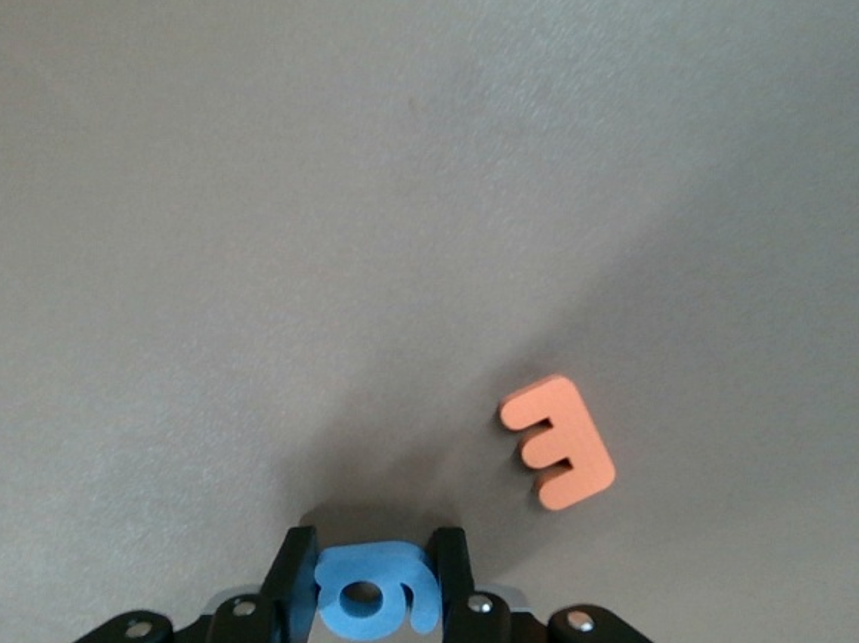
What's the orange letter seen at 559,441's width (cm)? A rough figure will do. 2 cm
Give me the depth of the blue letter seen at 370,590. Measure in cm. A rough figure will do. 16 cm
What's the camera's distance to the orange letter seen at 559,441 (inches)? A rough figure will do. 6 in
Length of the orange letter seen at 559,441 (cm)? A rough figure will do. 3 cm
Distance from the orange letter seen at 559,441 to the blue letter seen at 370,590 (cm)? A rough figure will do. 7 cm
